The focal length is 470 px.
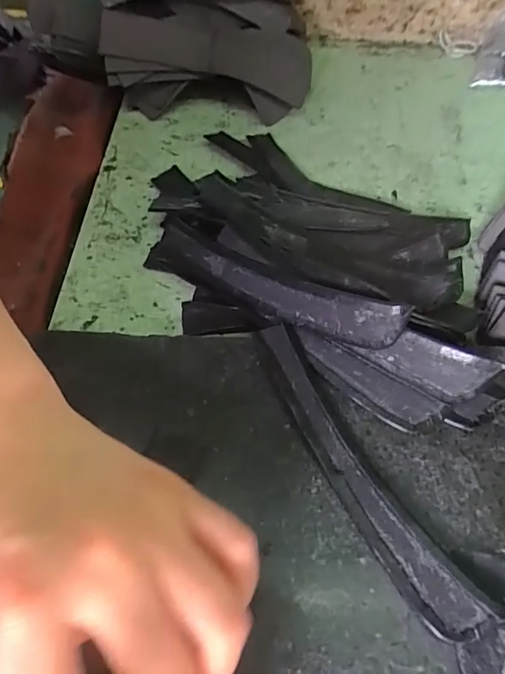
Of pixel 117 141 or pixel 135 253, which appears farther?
pixel 117 141

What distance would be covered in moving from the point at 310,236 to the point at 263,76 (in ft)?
0.56

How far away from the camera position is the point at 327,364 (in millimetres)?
240

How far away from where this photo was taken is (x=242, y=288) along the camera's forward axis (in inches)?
10.34

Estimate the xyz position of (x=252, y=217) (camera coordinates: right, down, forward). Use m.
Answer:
(0.000, -0.075, 0.294)

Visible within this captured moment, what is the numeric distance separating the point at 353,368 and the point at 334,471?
0.05 m

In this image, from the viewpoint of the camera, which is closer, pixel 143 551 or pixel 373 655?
pixel 143 551

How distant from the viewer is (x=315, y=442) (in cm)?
22.1

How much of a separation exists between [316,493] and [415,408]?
0.210 feet

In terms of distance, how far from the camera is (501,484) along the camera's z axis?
21.3 cm

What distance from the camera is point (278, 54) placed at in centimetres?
36.7

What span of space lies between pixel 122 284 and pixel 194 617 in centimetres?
20.9

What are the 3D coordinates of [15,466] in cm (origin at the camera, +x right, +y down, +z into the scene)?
(-8.2, 4.5, 16.1)

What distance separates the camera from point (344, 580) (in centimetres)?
19.3

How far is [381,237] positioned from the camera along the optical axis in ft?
0.95

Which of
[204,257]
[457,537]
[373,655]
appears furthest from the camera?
[204,257]

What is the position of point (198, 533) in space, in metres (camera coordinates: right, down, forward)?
(-0.018, 0.067, 0.158)

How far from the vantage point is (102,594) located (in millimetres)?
136

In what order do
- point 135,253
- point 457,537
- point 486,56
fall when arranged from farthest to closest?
point 486,56
point 135,253
point 457,537

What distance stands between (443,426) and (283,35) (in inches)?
12.89

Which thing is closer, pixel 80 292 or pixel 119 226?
pixel 80 292

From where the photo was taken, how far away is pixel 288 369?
23.5 centimetres

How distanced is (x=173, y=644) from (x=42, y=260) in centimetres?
25.0
